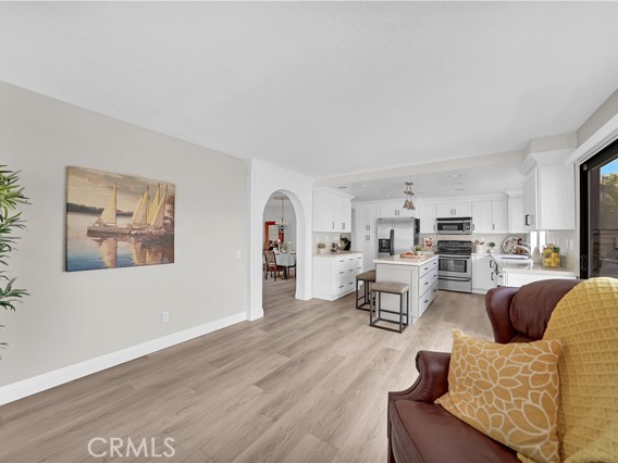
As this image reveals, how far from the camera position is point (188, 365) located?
8.39 feet

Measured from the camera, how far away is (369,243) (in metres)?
7.15

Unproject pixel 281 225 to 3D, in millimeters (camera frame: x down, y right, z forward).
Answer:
(-217, -1023, 9362)

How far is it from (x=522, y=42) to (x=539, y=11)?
0.78 ft

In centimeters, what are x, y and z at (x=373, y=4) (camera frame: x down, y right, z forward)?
(-117, 33, 134)

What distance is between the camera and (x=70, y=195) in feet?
7.32

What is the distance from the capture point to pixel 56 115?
2.18m

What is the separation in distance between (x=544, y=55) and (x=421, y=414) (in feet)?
7.49

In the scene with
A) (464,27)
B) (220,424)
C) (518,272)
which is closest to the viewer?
(464,27)

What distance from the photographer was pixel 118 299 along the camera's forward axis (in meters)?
2.56

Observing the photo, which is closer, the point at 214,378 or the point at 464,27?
the point at 464,27

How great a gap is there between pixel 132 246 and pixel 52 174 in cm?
88

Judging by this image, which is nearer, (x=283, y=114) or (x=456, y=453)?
(x=456, y=453)

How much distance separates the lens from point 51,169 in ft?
7.05

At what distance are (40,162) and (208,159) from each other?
1.63m

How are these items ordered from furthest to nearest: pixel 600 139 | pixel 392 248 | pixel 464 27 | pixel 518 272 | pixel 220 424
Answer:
pixel 392 248, pixel 518 272, pixel 600 139, pixel 220 424, pixel 464 27

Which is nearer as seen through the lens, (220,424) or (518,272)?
(220,424)

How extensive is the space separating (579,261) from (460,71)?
264cm

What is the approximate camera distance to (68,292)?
2.23 metres

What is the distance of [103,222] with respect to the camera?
2.44 m

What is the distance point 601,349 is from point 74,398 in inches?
128

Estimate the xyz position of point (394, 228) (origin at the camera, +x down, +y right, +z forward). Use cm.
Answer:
(-7, 215, 653)

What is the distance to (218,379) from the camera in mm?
2322
